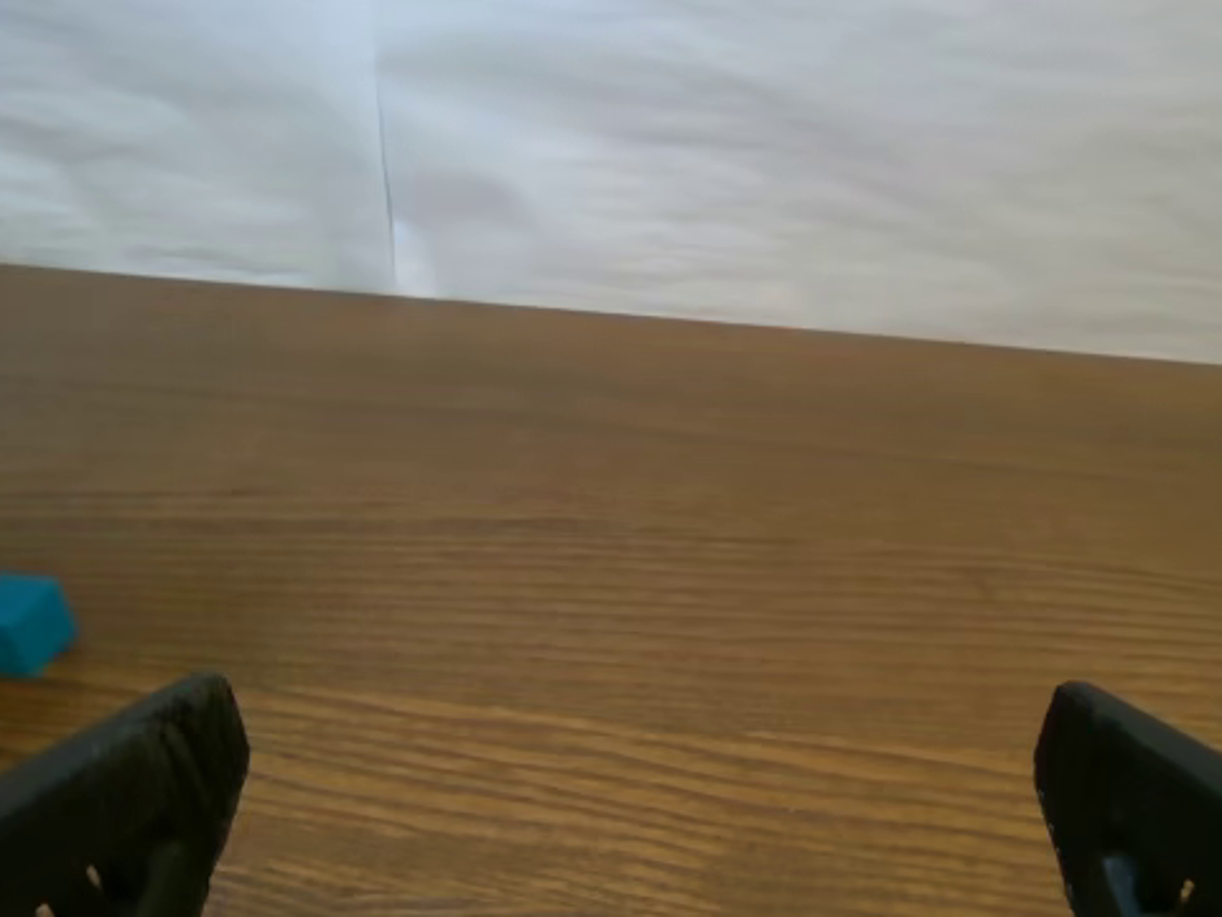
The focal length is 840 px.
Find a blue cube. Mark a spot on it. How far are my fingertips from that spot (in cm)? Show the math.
Where the fingertips would meet: at (637, 723), depth: about 9.9 cm
Blue cube: at (11, 625), depth: about 30.5 cm
Ahead = object depth - fingertip depth = 30.5 - 9.9 = 20.6 cm
Right of the fingertips: about -23.0 cm
Down from the fingertips: about 2.8 cm
Distance = sqrt(ahead^2 + right^2 + down^2) = sqrt(20.6^2 + (-23.0)^2 + 2.8^2) = 31.0 cm
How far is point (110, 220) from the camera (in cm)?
63.8
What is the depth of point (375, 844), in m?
0.263
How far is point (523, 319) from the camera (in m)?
0.620
